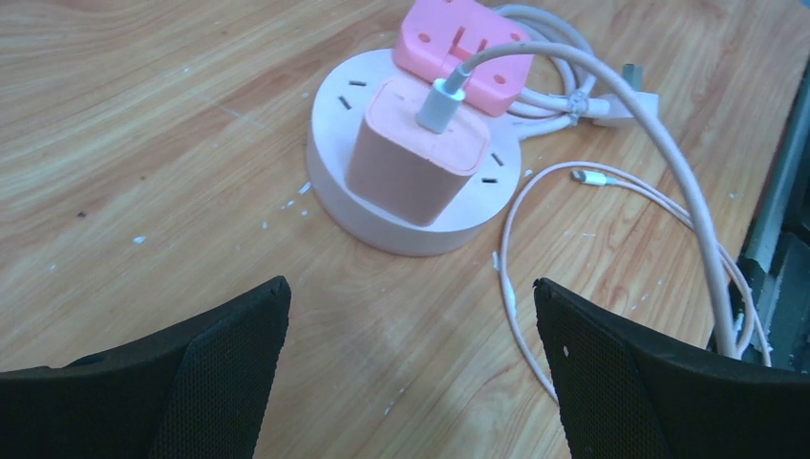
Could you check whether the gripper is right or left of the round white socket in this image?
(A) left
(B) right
(B) right
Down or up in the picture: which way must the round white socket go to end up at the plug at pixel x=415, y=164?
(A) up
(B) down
(B) down
